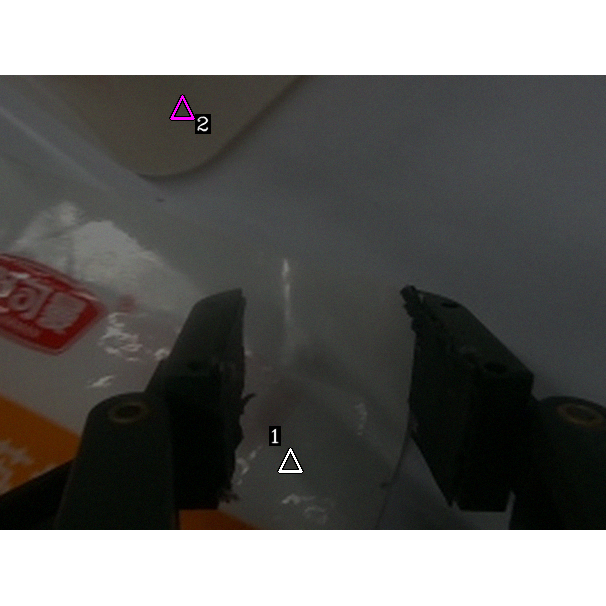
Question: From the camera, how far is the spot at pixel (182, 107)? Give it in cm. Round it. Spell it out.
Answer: twelve centimetres

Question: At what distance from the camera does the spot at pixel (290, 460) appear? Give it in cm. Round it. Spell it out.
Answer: eleven centimetres

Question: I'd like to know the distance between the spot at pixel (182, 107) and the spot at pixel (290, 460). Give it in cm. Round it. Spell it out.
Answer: nine centimetres

